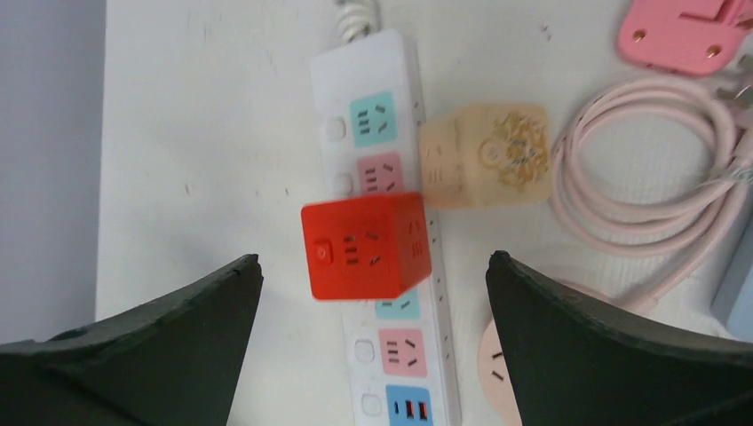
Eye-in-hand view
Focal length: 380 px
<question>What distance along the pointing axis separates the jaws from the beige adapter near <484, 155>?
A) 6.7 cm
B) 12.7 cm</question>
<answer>A</answer>
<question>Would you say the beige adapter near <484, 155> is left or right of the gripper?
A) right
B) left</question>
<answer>A</answer>
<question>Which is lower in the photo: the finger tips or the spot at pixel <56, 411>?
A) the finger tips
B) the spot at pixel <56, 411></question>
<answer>B</answer>
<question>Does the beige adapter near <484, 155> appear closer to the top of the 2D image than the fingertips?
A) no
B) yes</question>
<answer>B</answer>
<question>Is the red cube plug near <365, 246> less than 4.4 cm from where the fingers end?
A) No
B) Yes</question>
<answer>A</answer>
